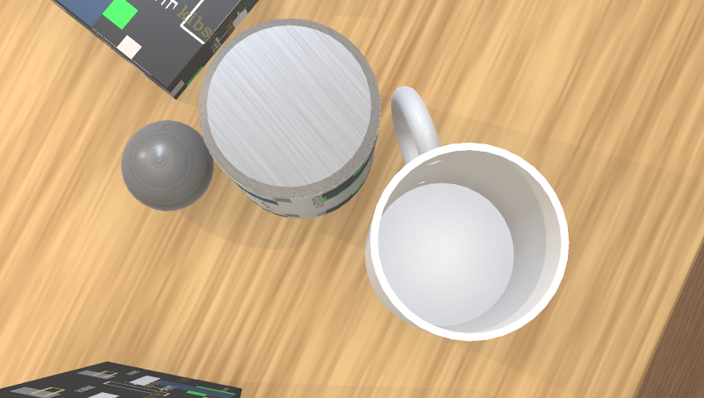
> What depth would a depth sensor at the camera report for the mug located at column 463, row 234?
498mm
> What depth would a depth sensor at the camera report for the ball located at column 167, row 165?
461mm
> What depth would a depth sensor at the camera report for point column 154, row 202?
471mm
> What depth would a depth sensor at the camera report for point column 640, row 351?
497mm
